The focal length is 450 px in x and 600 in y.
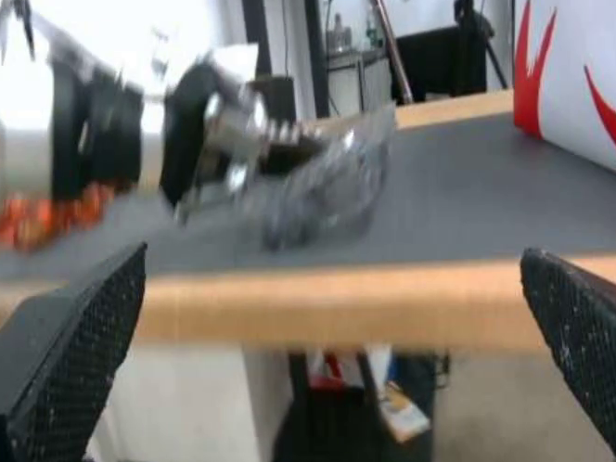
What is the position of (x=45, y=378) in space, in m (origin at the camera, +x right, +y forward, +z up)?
(-0.044, 0.074, -0.019)

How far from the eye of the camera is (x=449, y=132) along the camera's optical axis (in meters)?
0.539

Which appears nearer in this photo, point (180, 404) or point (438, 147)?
point (438, 147)

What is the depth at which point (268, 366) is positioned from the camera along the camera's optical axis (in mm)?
1241

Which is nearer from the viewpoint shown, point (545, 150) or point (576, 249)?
point (576, 249)

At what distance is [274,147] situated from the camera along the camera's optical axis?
298mm

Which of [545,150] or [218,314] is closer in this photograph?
[218,314]

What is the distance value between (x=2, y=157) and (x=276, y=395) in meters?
1.127

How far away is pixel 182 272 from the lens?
29.7cm

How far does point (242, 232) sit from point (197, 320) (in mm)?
90

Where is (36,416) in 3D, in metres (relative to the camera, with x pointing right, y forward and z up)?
(-0.044, 0.071, -0.022)

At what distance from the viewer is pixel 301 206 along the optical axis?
284mm

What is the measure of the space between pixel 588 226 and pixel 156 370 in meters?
1.144

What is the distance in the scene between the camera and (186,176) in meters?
0.289

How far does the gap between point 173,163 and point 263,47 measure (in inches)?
32.47

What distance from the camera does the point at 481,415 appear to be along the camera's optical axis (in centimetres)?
132.8

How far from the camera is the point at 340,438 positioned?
124.1 cm

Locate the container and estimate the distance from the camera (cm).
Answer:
(320, 182), 28.0 cm
